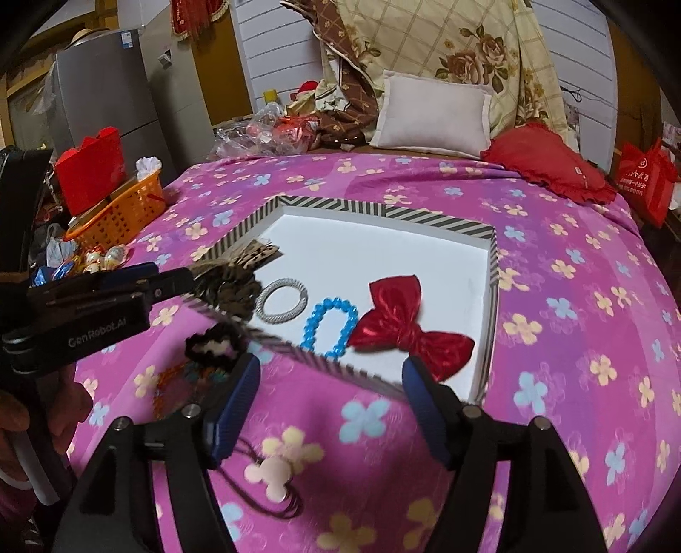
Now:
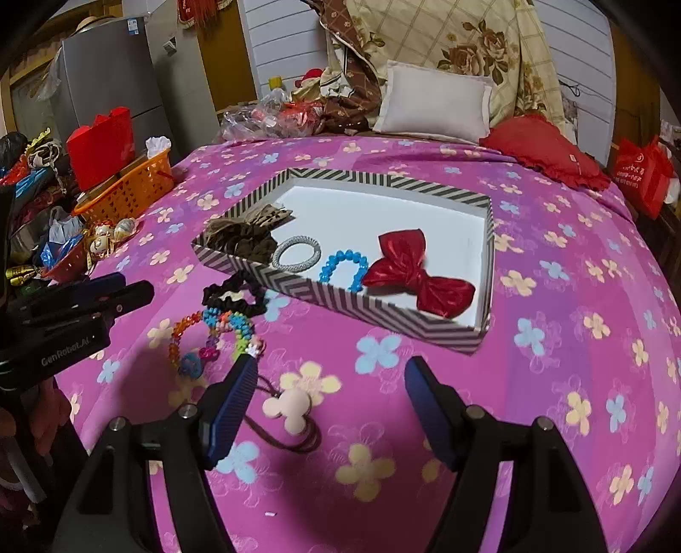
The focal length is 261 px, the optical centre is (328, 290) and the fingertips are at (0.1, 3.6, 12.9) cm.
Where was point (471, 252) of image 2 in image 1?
[472, 296]
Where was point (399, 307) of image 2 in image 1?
[385, 380]
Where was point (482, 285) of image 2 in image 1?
[482, 339]
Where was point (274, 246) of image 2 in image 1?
[259, 289]
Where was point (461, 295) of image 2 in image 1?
[458, 353]
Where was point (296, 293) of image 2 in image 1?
[278, 351]
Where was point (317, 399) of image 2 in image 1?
[299, 468]
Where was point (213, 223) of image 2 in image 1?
[194, 265]
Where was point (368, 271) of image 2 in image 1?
[357, 325]
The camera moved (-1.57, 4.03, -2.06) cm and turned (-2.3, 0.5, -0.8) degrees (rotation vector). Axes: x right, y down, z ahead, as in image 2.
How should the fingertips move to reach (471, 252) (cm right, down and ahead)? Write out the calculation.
Same point in image 1: (472, 296)
Lens distortion: too large to triangulate
Depth ≈ 26.1 cm
Right of the camera ≈ 16.1 cm
Down from the camera ≈ -4.3 cm
Offset = (right, down, depth) - fingertips = (16.1, -4.3, 26.1) - (0.1, 3.6, 12.9) = (16.0, -7.9, 13.2) cm
Would the fingertips close on that exact spot? no
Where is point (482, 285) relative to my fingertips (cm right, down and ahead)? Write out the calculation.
Same point in image 1: (482, 339)
Lens distortion: too large to triangulate
Depth ≈ 21.6 cm
Right of the camera ≈ 14.6 cm
Down from the camera ≈ -0.5 cm
Offset = (right, down, depth) - fingertips = (14.6, -0.5, 21.6) - (0.1, 3.6, 12.9) = (14.5, -4.1, 8.7) cm
Would the fingertips close on that exact spot? no
